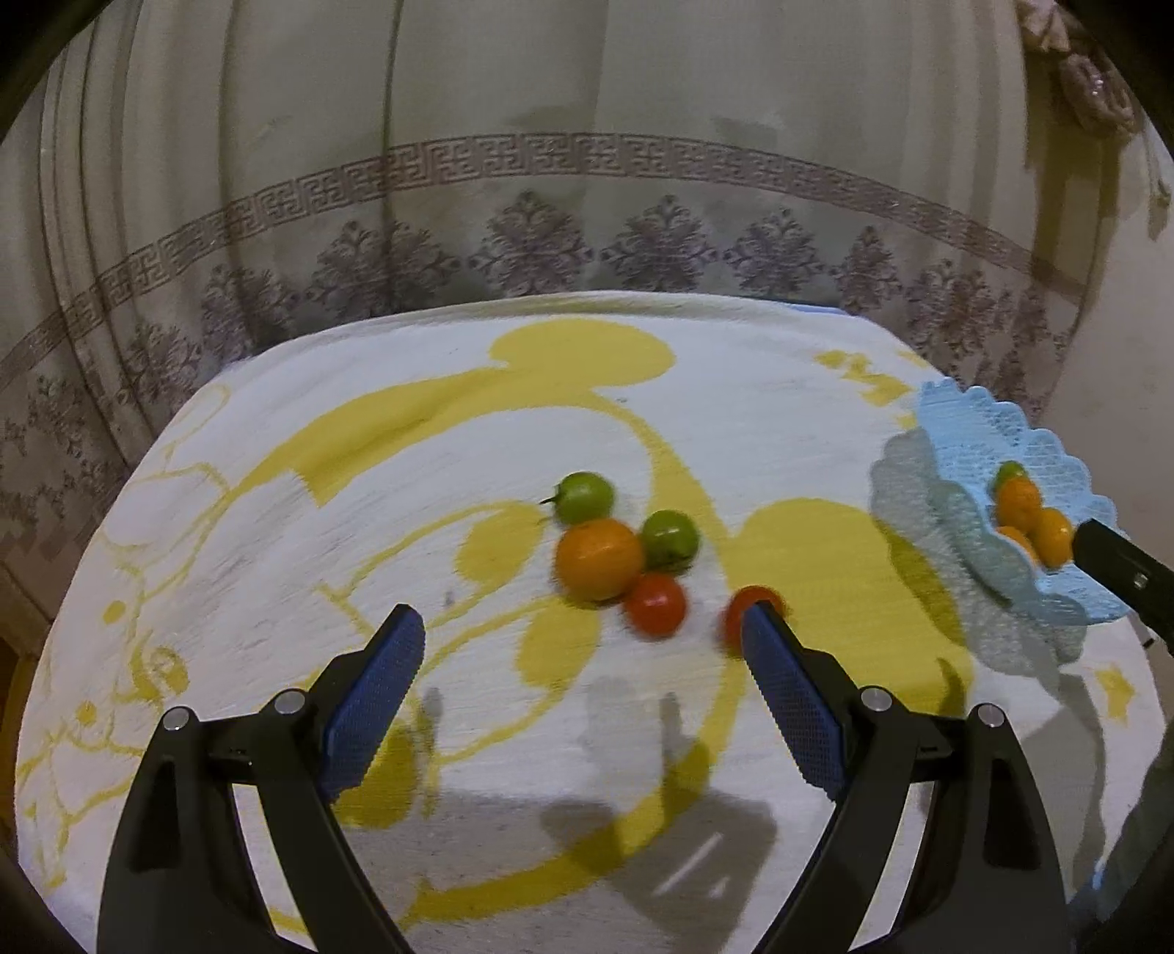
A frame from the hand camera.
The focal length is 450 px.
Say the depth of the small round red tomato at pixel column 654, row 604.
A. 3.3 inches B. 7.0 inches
B

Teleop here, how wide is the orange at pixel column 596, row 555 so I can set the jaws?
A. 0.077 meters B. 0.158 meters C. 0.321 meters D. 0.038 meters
D

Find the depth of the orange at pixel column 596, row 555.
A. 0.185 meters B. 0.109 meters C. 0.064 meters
A

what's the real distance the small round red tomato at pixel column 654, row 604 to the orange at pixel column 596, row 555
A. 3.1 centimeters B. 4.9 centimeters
A

